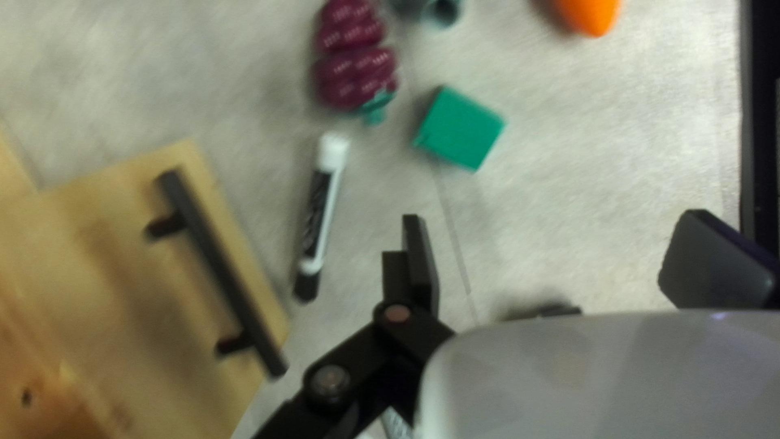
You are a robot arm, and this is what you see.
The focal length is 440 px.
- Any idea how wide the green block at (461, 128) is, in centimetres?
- Approximately 4.0 centimetres.
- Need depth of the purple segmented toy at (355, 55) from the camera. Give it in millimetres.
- It's 221 millimetres away.
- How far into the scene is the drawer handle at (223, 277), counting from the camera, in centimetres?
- That's 23.2 centimetres.
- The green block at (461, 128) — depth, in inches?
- It's 9.3 inches away.
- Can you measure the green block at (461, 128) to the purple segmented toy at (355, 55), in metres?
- They're about 0.067 metres apart.
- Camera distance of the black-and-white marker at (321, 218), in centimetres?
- Somewhere near 28.4 centimetres.
